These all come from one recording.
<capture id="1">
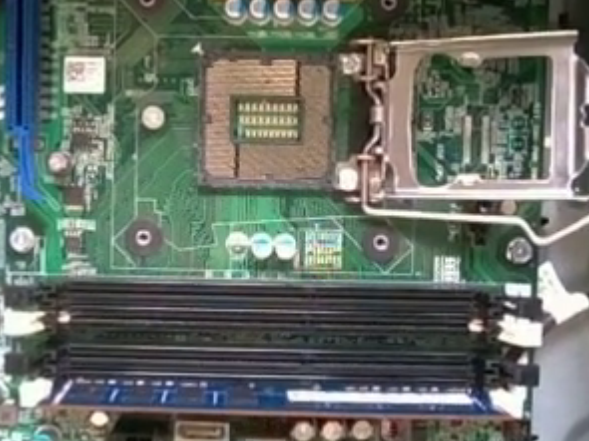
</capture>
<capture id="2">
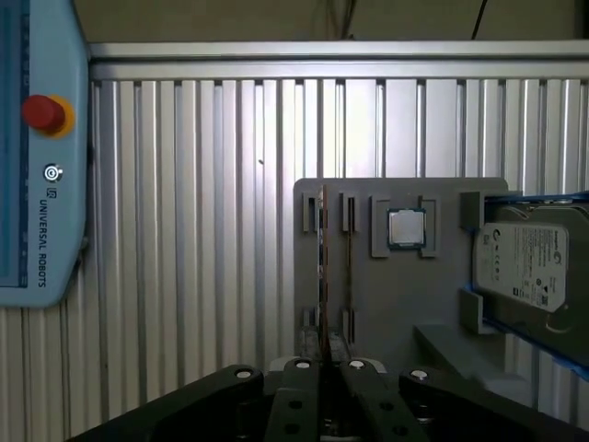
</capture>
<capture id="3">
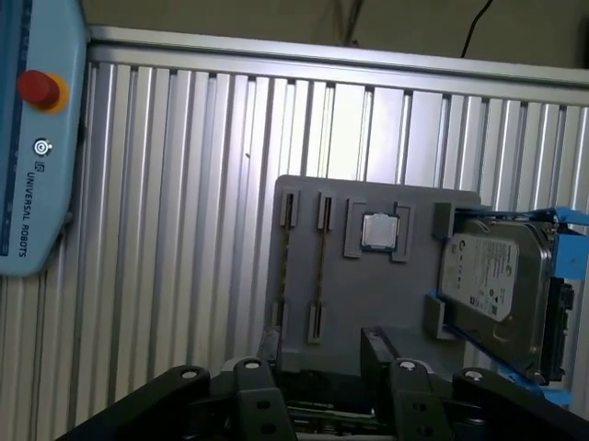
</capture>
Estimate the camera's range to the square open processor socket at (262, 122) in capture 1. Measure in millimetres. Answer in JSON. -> {"answer_mm": 248}
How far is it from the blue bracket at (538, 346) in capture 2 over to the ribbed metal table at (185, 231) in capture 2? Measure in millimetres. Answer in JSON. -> {"answer_mm": 310}
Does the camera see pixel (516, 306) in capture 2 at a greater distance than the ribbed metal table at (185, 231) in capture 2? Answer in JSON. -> {"answer": false}
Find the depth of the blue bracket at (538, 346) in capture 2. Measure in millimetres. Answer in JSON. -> {"answer_mm": 257}
